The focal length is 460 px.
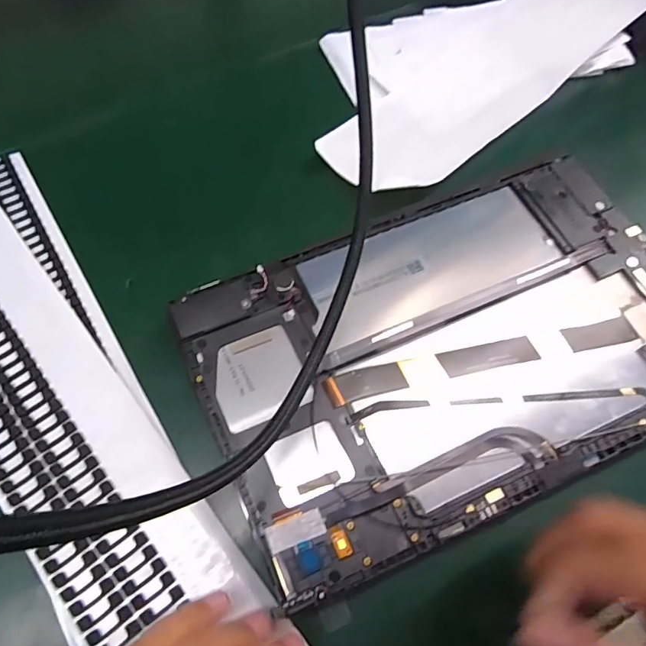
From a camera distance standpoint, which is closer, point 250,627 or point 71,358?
point 250,627

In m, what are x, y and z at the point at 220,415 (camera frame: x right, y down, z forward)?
(-0.046, 0.043, 0.197)

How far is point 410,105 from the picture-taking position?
328 millimetres

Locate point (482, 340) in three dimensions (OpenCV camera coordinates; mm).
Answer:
(75, 11, 225)

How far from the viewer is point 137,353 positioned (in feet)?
0.769

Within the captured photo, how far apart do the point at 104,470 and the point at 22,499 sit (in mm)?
37

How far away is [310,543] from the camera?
0.575 ft

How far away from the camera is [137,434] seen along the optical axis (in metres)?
0.211

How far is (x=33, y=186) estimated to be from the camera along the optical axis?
0.280m

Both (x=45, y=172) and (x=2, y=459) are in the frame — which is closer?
(x=2, y=459)

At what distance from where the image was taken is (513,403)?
8.30 inches

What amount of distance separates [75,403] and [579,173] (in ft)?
0.953

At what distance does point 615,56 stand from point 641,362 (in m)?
0.254

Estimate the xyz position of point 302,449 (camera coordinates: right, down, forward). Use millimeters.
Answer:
(-10, 56, 194)

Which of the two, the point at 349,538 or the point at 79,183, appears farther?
the point at 79,183

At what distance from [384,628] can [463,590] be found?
38 millimetres

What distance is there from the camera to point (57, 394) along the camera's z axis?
0.212 metres

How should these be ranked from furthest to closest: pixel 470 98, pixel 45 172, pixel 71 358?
1. pixel 470 98
2. pixel 45 172
3. pixel 71 358

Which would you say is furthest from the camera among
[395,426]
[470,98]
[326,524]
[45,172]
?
[470,98]

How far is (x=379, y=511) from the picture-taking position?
182mm

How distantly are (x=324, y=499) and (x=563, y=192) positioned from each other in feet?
0.683

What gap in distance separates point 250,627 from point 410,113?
0.312 meters

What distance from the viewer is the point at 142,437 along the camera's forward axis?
21.1 centimetres
